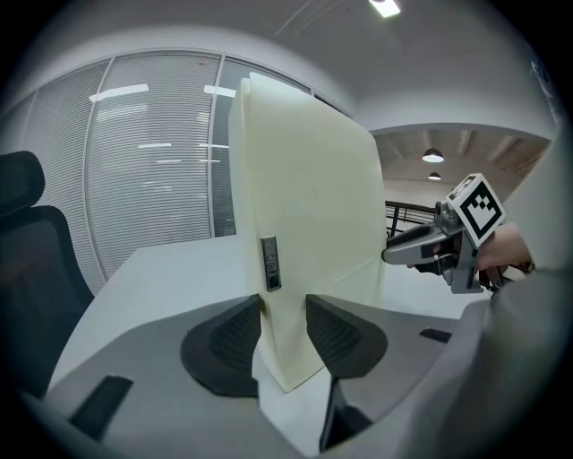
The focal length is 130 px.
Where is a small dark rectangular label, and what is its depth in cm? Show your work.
Pixel: (270, 264)
Endpoints: (268, 236), (274, 291)
Span in pixels = √((274 − 268)² + (291 − 236)²) = 55 px
Physical span ≈ 4.2 cm
Distance = focal length × physical span ÷ span in pixels = 130 × 4.2 ÷ 55 = 9.9 cm
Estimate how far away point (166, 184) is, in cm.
77.3
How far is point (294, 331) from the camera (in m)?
0.103
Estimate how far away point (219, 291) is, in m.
0.281
